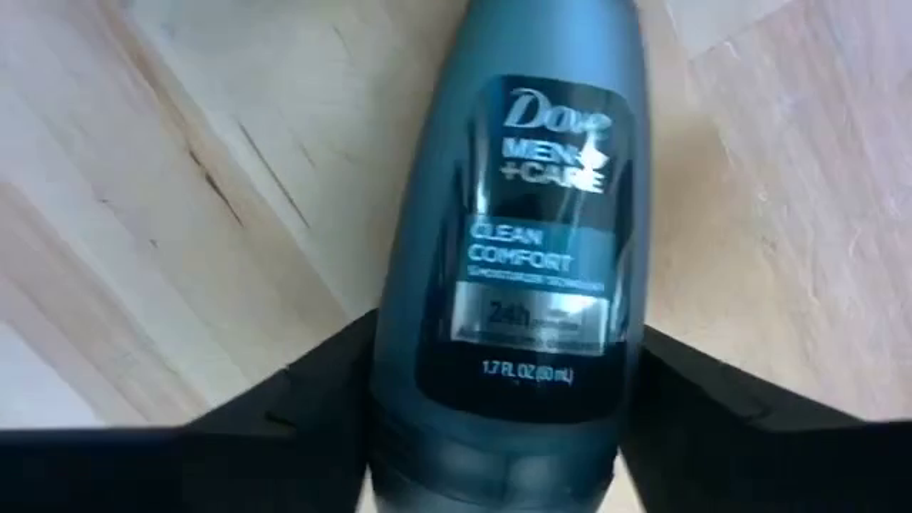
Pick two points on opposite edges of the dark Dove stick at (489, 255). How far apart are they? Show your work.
True size ≈ 4.3 cm
Edge pixels: (392, 250), (646, 263)
Size in the image = √((646 - 392)² + (263 - 250)²) = 254 px
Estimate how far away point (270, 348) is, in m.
0.104
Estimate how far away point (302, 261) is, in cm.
9.8
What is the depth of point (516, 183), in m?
0.072
